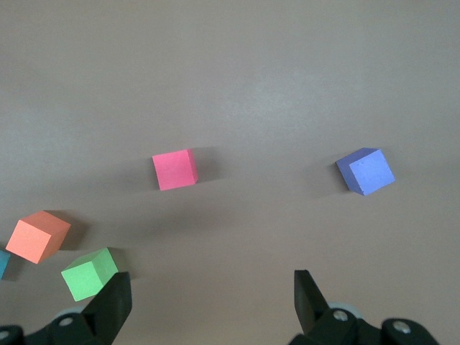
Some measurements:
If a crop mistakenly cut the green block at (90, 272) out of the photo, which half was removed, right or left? left
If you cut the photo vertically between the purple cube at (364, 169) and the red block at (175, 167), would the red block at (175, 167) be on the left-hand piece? yes
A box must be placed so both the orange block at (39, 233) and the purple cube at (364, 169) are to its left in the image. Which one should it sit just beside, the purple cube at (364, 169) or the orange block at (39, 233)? the purple cube
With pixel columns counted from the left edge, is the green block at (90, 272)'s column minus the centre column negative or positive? negative
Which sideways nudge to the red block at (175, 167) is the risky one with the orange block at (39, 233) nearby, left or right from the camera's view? left
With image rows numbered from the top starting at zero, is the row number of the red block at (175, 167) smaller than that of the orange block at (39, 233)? yes
